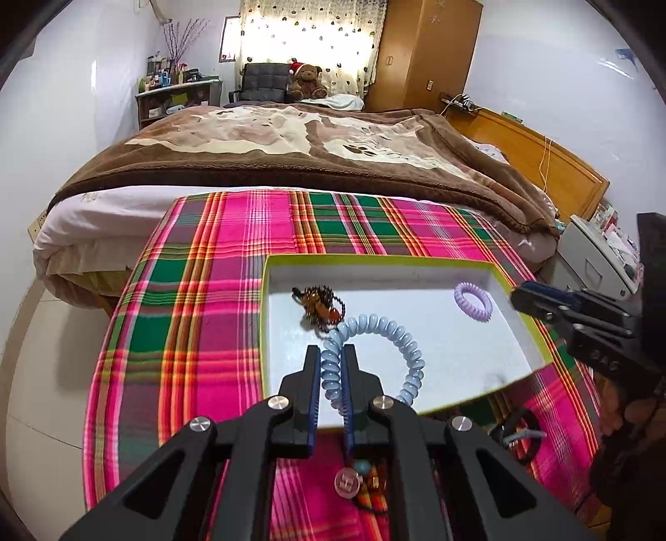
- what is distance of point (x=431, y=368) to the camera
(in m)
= 0.204
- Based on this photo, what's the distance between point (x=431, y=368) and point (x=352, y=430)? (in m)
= 0.161
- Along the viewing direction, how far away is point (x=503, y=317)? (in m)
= 0.264
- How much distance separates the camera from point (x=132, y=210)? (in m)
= 0.379
